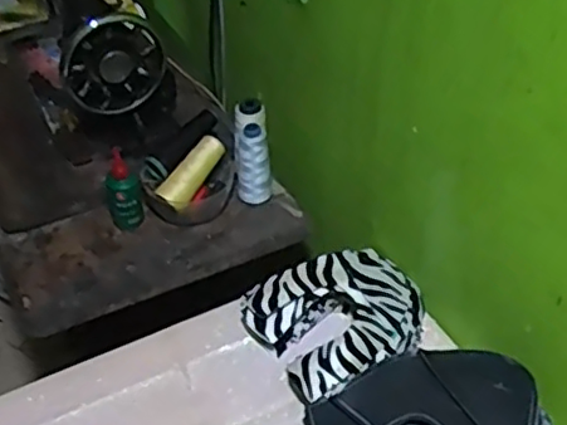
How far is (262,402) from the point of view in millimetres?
791

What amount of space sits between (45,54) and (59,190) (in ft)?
1.156

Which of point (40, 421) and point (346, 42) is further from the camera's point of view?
point (346, 42)

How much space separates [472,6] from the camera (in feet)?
2.202

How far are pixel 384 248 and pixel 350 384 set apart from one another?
221 mm

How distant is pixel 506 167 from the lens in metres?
0.705

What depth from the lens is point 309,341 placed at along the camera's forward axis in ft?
2.814

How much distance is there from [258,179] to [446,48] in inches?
14.93

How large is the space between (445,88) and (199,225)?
0.396 m

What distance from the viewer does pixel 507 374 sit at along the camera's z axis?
0.704 metres

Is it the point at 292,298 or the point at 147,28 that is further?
the point at 147,28

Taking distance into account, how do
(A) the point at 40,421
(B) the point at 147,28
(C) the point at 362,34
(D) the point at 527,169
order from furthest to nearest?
(B) the point at 147,28
(C) the point at 362,34
(A) the point at 40,421
(D) the point at 527,169

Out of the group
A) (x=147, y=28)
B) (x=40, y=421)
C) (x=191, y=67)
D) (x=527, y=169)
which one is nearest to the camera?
(x=527, y=169)

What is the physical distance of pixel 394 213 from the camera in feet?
2.934

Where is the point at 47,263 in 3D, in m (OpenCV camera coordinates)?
(-0.306, 0.066, 0.955)

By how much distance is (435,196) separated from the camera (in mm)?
811

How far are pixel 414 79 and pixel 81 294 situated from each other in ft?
1.539

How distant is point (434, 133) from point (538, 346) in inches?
9.19

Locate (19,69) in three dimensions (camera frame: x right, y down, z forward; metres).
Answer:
(-0.455, -0.245, 1.283)

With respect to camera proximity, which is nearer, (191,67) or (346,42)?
(346,42)

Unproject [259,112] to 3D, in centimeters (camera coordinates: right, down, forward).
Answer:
(-3.3, -13.5, 102.8)

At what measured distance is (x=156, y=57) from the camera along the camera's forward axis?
1043 mm

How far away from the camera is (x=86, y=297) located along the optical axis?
0.914 m
